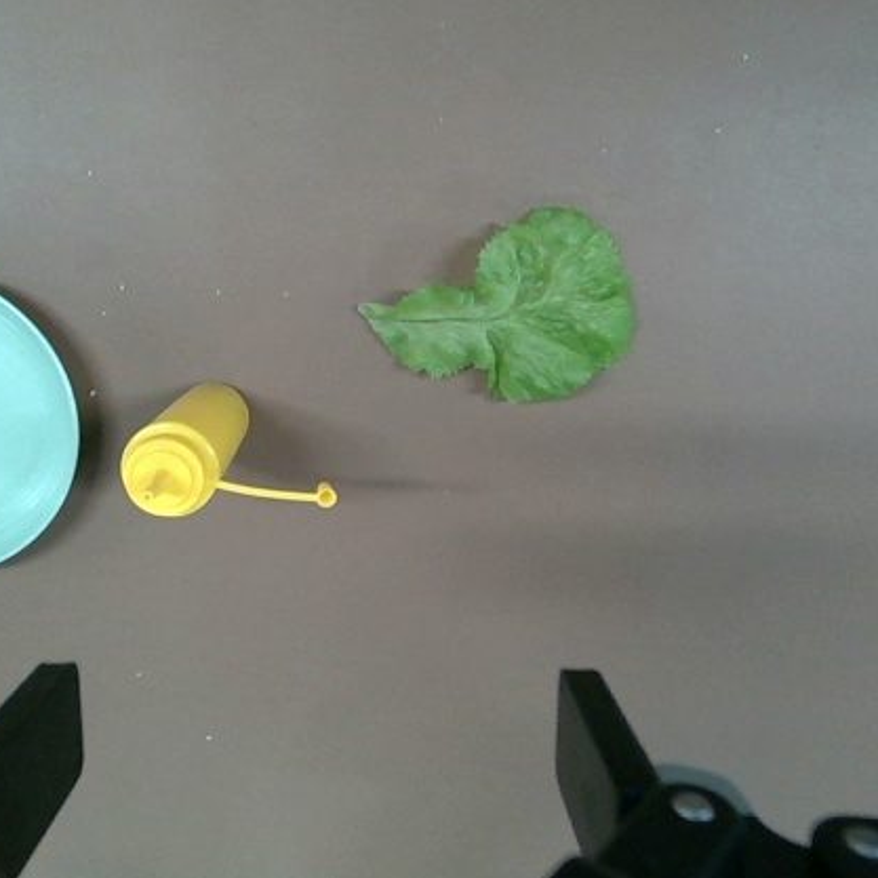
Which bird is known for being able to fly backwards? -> The hummingbird
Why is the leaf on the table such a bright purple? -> The leaf is actually green, not purple.
would 0.5 metres of forward travel leave the gripper short of the yellow mustard bottle seen at (186, 451)
Write 1 for yes and 0 for no. -> 0
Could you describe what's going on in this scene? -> A few items are spread out on a plain brownish-gray surface dotted with tiny pale specks: a leafy piece of greenery, a squeeze bottle and part of a round dish. Black gripper fingers reach in from the bottom corners.
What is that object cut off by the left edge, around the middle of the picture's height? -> It looks like a round, light turquoise plate or shallow dish, only partly in view.
Alignment to the yellow mustard bottle seen at (186, 451), two components please: lateral and vertical. -> 0.078 metres to the left, 0.005 metres up
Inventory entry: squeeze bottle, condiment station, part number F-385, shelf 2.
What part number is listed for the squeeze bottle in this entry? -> F-385
